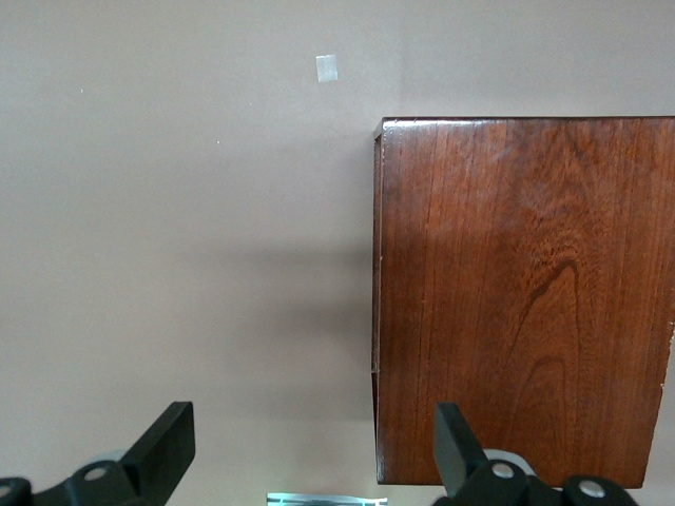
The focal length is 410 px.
* **Wrist image vertical direction from the gripper axis for the box at x=522, y=295:** Up
* **hand lateral shift for the box at x=522, y=295:** Right by 16 cm
* **the box at x=522, y=295 camera distance:** 35 cm
